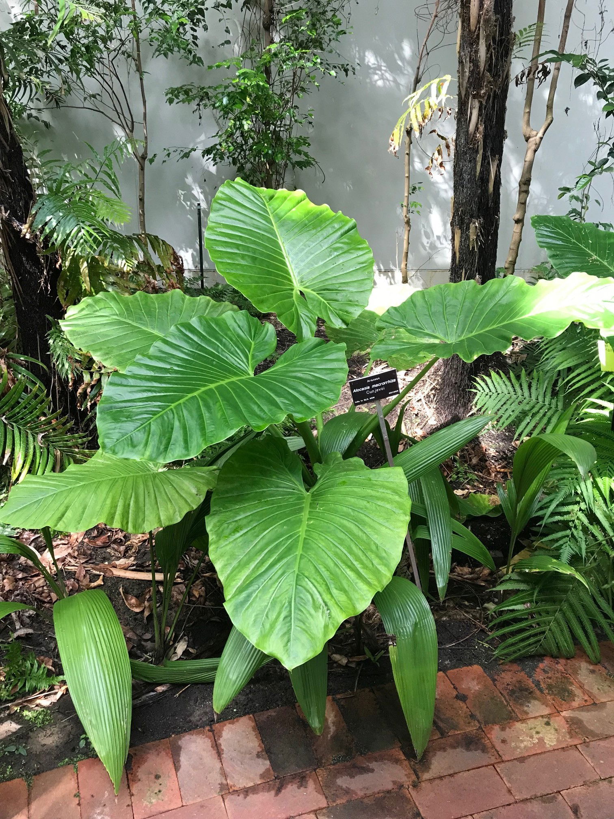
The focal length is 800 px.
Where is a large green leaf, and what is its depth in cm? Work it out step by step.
Location: (213, 386)
Edges: (97, 419), (343, 354)
Size in pixels = √((343 − 97)² + (419 − 354)²) = 254 px
True size ≈ 46.4 cm
Depth = focal length × true size ÷ size in pixels = 800 × 46.4 ÷ 254 = 146.1 cm
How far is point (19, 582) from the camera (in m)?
2.182
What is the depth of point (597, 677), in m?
1.917
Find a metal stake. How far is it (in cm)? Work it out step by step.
Location: (391, 464)
Edges: (377, 400), (421, 590)
Size in pixels = √((421 − 377)² + (590 − 400)²) = 195 px
True size ≈ 45.6 cm
Depth = focal length × true size ÷ size in pixels = 800 × 45.6 ÷ 195 = 187.1 cm
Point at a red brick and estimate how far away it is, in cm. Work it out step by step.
Location: (546, 773)
Edges: (502, 779), (592, 766)
Size in pixels = √((592 − 502)² + (779 − 766)²) = 91 px
True size ≈ 18.8 cm
Depth = focal length × true size ÷ size in pixels = 800 × 18.8 ÷ 91 = 165.3 cm
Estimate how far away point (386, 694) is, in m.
1.830
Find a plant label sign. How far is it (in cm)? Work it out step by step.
Location: (375, 386)
Edges: (352, 393), (398, 380)
Size in pixels = √((398 − 352)² + (393 − 380)²) = 48 px
True size ≈ 10.7 cm
Depth = focal length × true size ÷ size in pixels = 800 × 10.7 ÷ 48 = 178.3 cm
